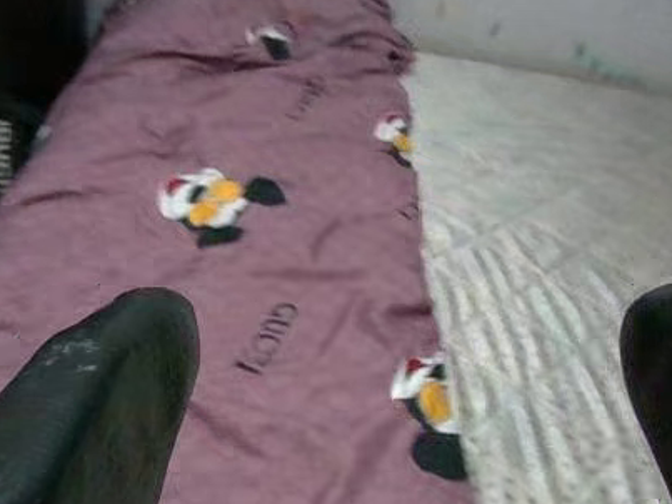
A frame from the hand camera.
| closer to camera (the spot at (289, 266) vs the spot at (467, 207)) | The spot at (289, 266). |
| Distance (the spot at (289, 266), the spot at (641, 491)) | 14.4 inches. |
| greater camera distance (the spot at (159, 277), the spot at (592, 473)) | The spot at (159, 277). |
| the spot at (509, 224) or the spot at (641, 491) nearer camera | The spot at (641, 491). |
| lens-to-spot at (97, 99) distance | 34.2 inches. |
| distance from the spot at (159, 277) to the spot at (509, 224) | 16.8 inches. |
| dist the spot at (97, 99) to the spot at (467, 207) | 18.9 inches. |
